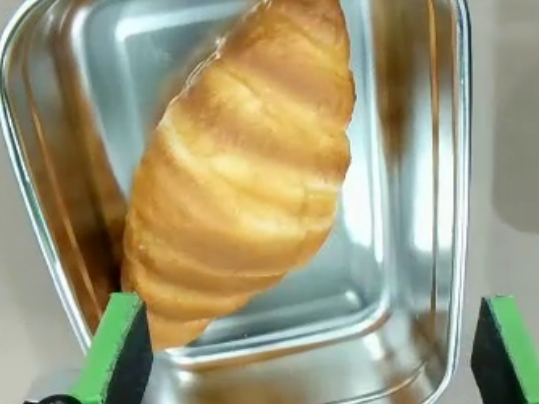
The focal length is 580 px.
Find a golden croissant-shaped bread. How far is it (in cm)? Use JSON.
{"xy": [239, 176], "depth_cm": 17.1}
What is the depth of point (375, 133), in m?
0.220
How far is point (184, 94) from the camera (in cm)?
17.7
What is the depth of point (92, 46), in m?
0.185
